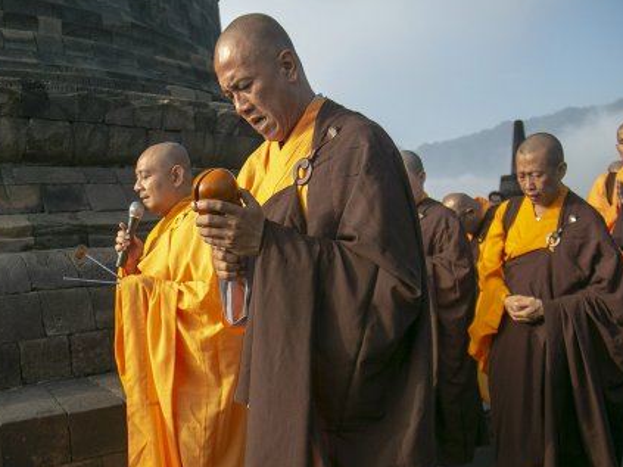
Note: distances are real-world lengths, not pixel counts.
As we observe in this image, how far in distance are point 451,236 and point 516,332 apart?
3.35 ft

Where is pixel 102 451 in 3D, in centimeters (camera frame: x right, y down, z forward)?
(-135, 141, 341)

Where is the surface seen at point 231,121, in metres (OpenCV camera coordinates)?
(-0.96, -1.35, 6.51)

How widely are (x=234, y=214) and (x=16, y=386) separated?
10.1ft

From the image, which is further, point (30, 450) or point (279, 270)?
point (30, 450)

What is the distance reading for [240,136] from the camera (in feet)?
21.7

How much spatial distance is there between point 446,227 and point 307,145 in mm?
2819

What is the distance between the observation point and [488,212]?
20.4ft

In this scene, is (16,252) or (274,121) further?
(16,252)

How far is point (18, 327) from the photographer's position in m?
3.78

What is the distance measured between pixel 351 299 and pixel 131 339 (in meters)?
1.59

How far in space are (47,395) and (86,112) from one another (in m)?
3.08

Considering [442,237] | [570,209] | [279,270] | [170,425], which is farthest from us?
[442,237]

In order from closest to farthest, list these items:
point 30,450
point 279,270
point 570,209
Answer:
point 279,270 → point 30,450 → point 570,209

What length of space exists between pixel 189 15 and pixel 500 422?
35.2 ft

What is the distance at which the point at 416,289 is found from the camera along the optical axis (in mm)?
1677

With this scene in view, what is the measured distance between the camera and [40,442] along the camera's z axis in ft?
10.5

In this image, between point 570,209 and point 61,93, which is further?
point 61,93

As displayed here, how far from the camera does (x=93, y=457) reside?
3.38 metres

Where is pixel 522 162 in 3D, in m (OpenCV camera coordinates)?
(1.38, -0.47, 3.81)

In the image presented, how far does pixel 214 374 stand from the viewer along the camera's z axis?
2.79 metres

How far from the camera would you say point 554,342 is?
3484 mm

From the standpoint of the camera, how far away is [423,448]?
175 cm
